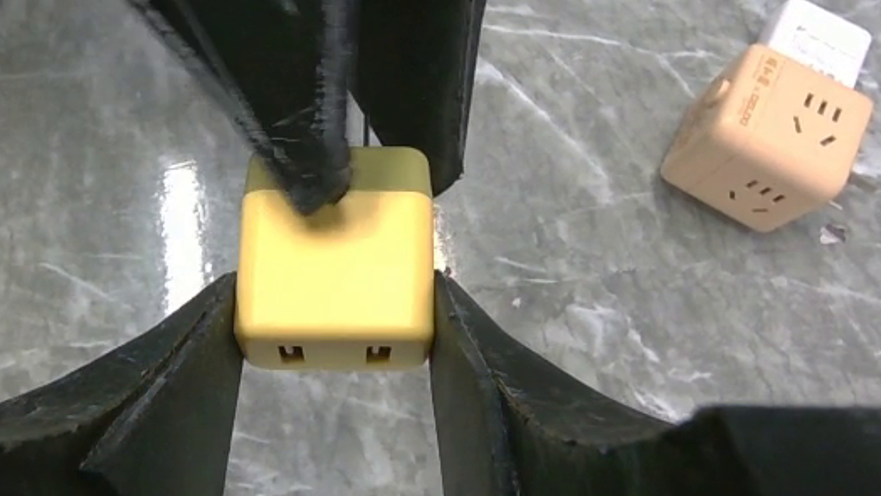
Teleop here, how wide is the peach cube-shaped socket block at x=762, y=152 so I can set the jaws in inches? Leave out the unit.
2.8

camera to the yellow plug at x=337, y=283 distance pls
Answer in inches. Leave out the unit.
5.1

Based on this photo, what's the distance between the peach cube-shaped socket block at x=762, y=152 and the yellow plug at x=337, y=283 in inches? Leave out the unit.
8.9

